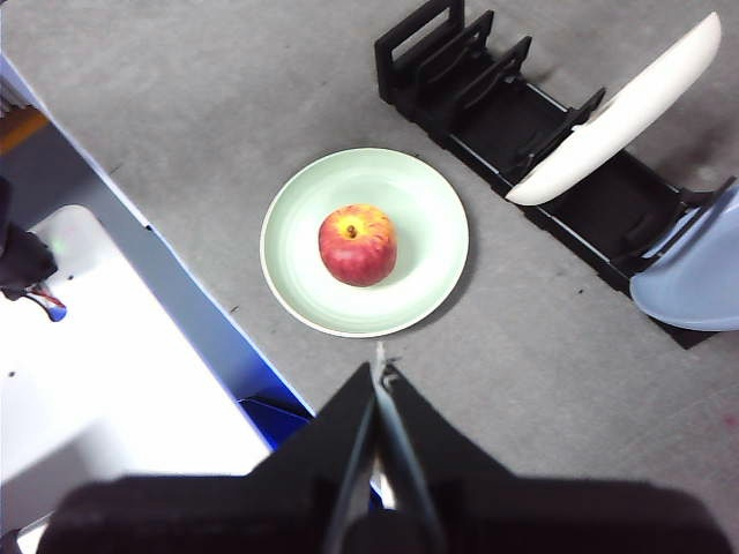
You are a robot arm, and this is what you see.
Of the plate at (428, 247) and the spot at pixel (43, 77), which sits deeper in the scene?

the spot at pixel (43, 77)

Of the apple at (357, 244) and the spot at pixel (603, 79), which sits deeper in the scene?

the spot at pixel (603, 79)

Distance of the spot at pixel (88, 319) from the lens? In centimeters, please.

approx. 51.0 cm

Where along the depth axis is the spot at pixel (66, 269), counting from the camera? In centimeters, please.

approx. 53.3 cm

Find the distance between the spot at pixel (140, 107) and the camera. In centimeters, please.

approx. 60.3 cm

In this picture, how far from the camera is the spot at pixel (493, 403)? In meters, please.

approx. 0.459 m

